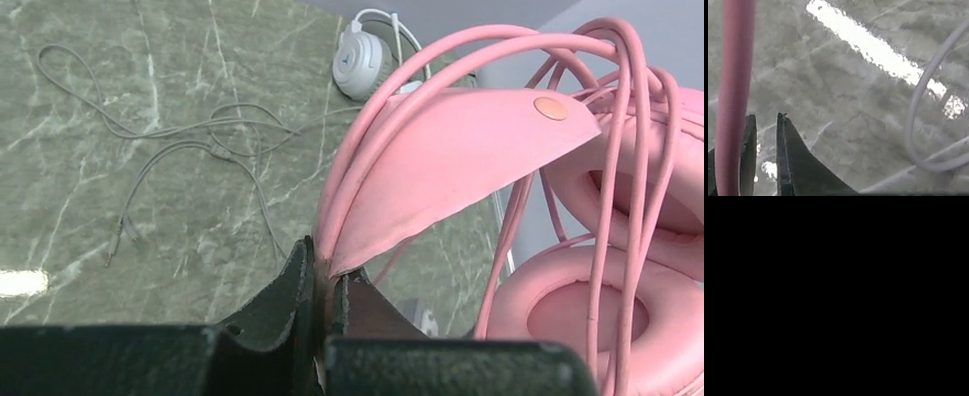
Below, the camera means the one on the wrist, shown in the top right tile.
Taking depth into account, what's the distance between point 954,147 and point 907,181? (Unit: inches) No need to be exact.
1 in
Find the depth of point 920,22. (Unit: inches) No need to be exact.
8 in
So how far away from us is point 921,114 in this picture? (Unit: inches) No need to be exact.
8 in
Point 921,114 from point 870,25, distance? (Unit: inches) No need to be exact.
2 in
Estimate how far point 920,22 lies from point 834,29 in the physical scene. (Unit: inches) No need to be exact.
2 in
